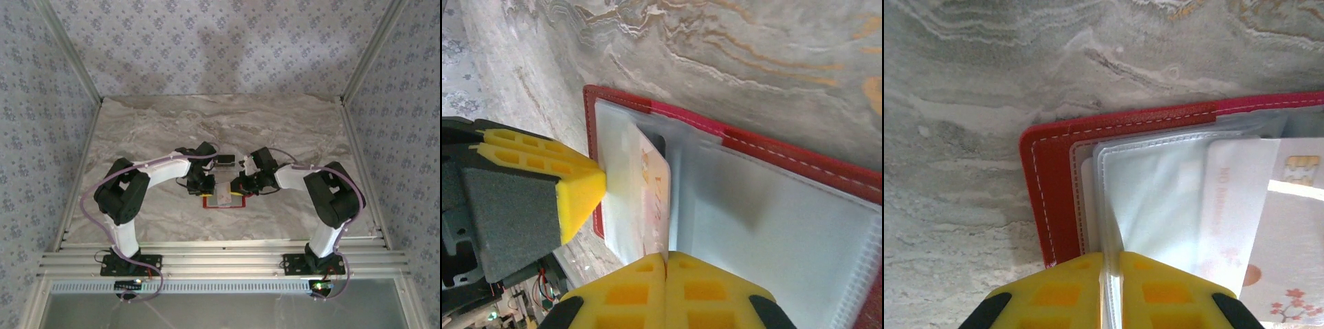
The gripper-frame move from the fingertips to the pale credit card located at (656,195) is 0.1 inches left, 0.8 inches up and 0.6 inches forward.
